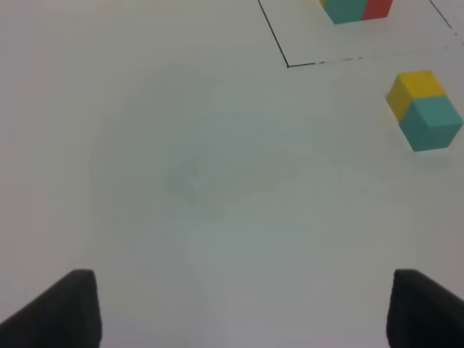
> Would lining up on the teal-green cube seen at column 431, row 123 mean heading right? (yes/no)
yes
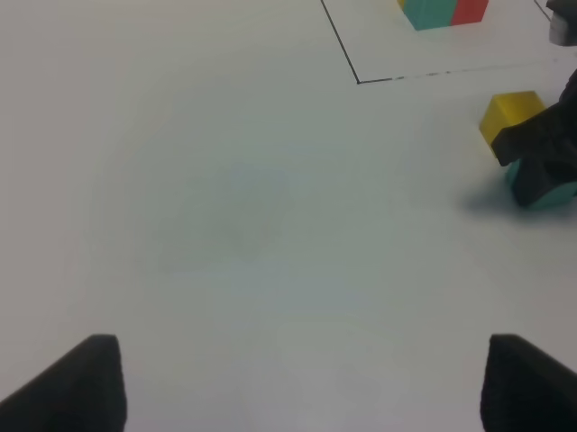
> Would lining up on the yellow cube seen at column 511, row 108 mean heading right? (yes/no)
yes
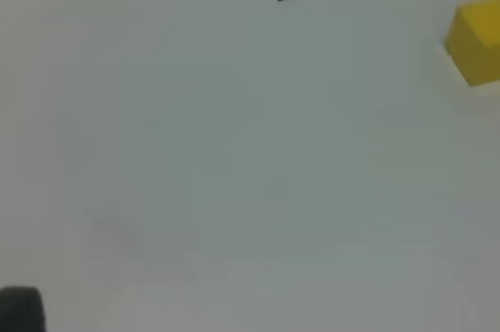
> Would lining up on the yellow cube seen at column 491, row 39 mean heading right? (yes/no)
yes
